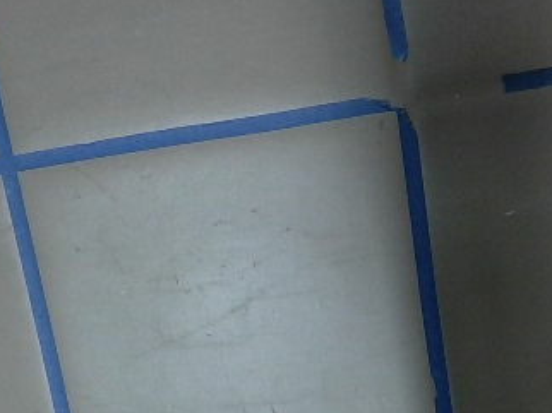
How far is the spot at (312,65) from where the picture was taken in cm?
It's roughly 46.2 centimetres from the lens.
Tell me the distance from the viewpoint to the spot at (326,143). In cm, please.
It's about 46.8 centimetres away.
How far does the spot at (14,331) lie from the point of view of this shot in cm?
It's 50.3 centimetres away.
